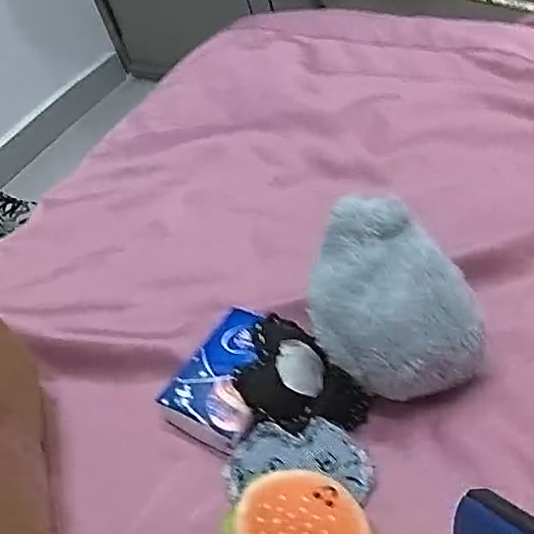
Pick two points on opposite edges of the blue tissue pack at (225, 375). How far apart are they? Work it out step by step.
Physical size ≈ 6.3 cm
Edge pixels: (184, 434), (253, 336)
Size in pixels = √((253 - 184)² + (434 - 336)²) = 120 px
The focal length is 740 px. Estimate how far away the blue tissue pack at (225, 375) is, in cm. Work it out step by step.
Distance = focal length · physical size / size in pixels = 740 · 6.3 / 120 = 38.9 cm
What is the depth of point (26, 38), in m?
1.555
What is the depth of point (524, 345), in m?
0.347
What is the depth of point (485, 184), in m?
0.428
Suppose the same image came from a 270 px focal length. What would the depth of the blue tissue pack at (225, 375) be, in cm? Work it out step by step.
Distance = focal length · physical size / size in pixels = 270 · 6.3 / 120 = 14.2 cm
